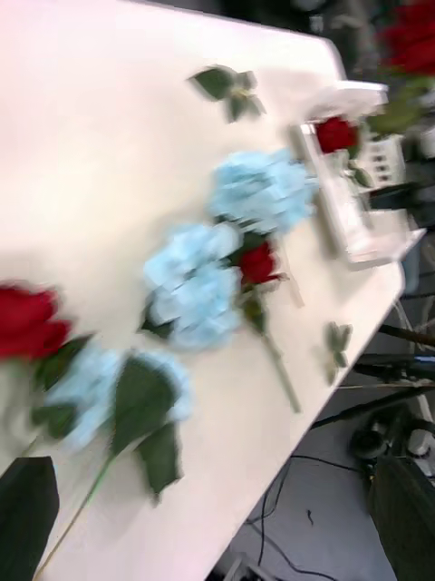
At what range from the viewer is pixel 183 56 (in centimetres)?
54.6

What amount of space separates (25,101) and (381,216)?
0.837 meters

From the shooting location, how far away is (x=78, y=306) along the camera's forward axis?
381 millimetres

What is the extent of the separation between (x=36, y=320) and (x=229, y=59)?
1.891 ft

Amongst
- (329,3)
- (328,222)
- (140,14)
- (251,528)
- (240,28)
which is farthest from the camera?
(329,3)

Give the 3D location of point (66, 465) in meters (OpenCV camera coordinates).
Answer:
(-0.148, 0.173, 0.350)

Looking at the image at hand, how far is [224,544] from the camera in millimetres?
472

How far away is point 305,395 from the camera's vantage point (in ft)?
2.123

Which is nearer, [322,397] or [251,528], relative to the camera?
[322,397]

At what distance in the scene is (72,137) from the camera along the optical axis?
1.321 feet

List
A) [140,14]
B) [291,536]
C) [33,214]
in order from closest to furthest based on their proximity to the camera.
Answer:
[33,214], [140,14], [291,536]

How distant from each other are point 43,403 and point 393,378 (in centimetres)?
127.8

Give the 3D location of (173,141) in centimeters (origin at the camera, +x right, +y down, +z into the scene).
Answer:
(-6.0, -21.4, 50.7)

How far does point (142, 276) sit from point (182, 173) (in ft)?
0.561

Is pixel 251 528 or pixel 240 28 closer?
pixel 240 28

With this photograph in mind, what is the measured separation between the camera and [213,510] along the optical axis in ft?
1.531

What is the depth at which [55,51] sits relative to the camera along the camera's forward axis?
15.81 inches

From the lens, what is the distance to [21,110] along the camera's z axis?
0.367m

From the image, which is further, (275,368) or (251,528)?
(251,528)

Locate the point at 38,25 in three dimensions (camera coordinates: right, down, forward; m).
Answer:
(-0.197, -0.295, 0.392)

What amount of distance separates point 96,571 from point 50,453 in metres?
0.133

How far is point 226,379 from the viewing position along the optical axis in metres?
0.515

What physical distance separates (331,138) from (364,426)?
6.966 ft
